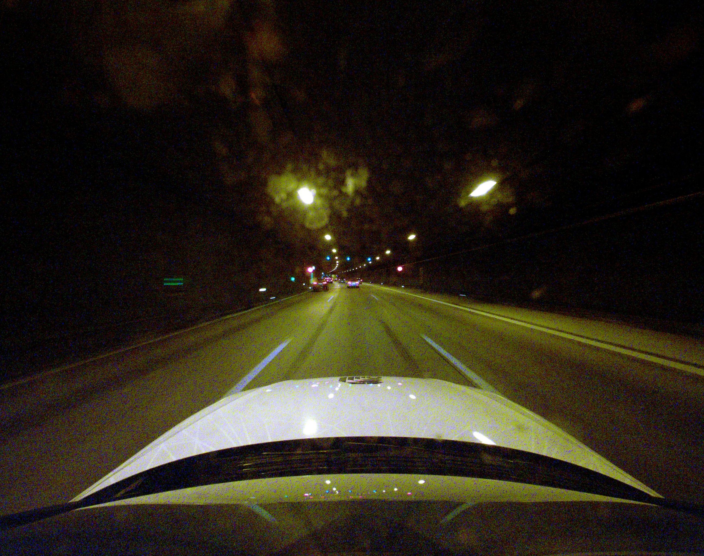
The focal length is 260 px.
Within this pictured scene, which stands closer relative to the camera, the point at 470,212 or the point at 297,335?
the point at 297,335

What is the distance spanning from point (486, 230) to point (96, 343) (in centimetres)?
1997

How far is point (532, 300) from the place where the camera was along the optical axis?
13523 mm

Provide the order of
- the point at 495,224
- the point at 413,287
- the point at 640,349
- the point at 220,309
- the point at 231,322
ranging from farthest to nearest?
1. the point at 413,287
2. the point at 495,224
3. the point at 220,309
4. the point at 231,322
5. the point at 640,349

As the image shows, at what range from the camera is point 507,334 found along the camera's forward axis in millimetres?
6860

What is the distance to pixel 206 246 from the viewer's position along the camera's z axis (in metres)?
12.3

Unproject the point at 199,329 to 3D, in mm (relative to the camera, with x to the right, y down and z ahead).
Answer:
(-4838, 1611, 8113)

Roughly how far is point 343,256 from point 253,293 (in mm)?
26278

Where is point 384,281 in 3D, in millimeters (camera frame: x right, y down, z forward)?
(6597, 1286, 63891)

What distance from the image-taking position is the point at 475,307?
42.9 feet

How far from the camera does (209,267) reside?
41.0ft

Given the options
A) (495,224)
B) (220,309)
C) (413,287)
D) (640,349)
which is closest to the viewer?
(640,349)

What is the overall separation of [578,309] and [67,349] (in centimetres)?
1590

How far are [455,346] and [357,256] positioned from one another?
38.3 metres

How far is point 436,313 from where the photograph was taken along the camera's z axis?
11.0 m

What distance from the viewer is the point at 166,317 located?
9.57 m

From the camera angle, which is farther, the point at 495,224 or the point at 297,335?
the point at 495,224

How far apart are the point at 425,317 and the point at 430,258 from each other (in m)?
21.7

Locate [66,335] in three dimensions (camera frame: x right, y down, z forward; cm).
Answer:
(-696, 139, 630)

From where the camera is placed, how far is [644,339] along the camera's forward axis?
20.2ft

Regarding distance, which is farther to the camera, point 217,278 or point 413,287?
point 413,287

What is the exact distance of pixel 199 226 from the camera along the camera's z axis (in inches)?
460

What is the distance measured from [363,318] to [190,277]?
752 cm
